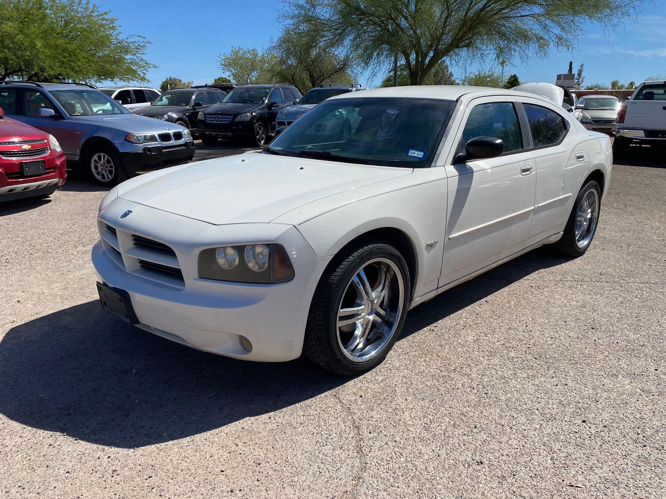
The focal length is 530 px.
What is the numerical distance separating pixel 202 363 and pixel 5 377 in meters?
1.13

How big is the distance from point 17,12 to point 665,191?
82.4 ft

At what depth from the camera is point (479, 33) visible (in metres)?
16.5

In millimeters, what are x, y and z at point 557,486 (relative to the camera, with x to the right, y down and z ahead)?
(979, 1034, 2301)

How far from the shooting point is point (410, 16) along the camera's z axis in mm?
16406

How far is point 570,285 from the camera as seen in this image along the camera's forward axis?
4.65 metres

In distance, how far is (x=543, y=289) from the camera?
456 cm

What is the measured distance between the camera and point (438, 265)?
3.47 m

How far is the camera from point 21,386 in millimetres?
3025

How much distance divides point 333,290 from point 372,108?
5.93ft

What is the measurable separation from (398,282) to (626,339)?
173 cm

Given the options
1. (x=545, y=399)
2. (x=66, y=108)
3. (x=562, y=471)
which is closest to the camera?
(x=562, y=471)

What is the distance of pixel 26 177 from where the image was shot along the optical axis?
6.98 metres

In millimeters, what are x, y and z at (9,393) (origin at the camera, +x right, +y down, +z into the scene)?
(-1807, 806, 2951)

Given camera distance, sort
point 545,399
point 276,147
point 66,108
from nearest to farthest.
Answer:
point 545,399
point 276,147
point 66,108

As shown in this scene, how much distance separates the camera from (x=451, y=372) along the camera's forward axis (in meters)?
3.21

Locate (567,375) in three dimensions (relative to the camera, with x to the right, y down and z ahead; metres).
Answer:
(1.42, 0.76, 3.20)

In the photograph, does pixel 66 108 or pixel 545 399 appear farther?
pixel 66 108

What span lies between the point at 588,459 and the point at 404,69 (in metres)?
19.5

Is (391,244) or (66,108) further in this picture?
(66,108)

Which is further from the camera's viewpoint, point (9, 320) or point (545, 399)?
point (9, 320)

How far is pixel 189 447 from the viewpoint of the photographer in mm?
2541

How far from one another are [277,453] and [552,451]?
131 centimetres
